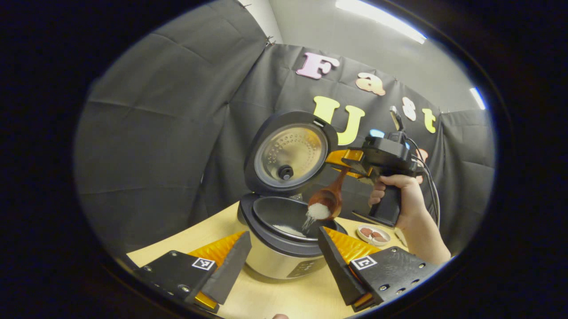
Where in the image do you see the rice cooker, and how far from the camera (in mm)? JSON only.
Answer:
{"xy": [284, 239], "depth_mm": 215}

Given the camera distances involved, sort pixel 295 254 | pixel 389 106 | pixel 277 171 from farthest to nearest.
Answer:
pixel 389 106, pixel 277 171, pixel 295 254

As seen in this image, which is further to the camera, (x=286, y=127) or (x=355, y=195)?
(x=355, y=195)

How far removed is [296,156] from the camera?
406mm

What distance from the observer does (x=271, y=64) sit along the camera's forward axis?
2.780ft

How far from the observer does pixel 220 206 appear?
0.853m

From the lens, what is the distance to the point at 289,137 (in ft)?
1.155

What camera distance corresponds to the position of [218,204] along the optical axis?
33.60 inches

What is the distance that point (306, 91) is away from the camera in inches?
34.35

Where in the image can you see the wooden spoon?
(328, 200)

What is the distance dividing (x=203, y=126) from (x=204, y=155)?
0.190m

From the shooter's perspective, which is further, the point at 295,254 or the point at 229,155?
the point at 229,155

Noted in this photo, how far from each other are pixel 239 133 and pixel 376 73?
127.7 cm

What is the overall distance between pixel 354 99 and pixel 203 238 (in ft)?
3.906

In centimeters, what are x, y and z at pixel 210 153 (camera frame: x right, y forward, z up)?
(-47.0, 83.0, 6.6)

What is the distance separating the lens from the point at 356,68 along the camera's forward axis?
0.814 metres

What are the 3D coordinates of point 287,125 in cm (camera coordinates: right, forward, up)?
(1.0, 31.8, 9.8)

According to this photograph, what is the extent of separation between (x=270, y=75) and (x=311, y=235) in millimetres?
1102

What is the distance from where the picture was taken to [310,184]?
47.2cm
